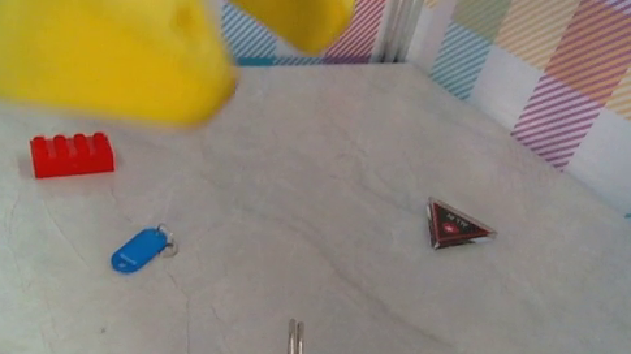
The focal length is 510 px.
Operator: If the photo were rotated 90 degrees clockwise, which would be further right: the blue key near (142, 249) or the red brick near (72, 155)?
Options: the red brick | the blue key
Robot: the red brick
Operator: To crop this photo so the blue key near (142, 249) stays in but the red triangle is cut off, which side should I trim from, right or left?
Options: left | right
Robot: right
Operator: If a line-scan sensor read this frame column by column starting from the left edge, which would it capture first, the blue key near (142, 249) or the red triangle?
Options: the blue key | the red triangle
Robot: the blue key
